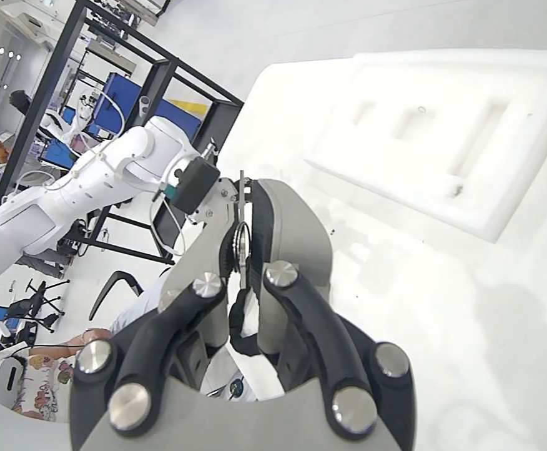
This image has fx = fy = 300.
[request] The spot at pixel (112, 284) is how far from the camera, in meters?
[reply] approx. 1.11 m
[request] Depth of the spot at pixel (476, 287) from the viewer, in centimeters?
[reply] approx. 33 cm
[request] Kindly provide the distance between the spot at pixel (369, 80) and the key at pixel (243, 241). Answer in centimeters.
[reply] approx. 46 cm
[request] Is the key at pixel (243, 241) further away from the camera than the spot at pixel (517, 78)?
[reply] no
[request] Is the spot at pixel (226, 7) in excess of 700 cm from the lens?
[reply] no
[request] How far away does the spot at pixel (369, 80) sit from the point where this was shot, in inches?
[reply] approx. 18 in
